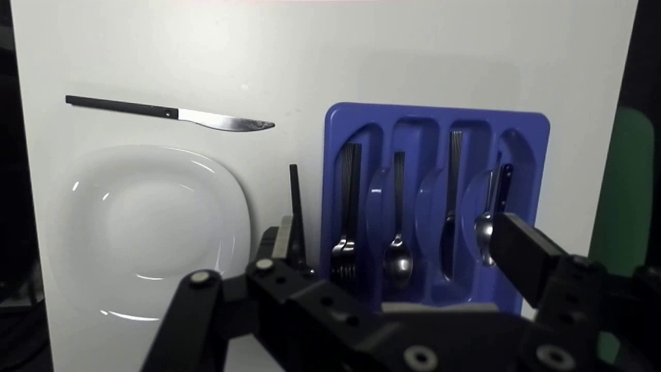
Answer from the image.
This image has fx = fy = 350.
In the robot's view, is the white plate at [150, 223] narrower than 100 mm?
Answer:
No.
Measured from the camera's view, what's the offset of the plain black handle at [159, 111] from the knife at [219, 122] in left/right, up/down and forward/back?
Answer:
Left: 63 mm; up: 9 mm; back: 14 mm.
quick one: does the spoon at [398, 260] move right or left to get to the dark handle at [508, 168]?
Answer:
Right.
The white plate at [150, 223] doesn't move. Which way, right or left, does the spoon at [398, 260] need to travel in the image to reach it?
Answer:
Left.
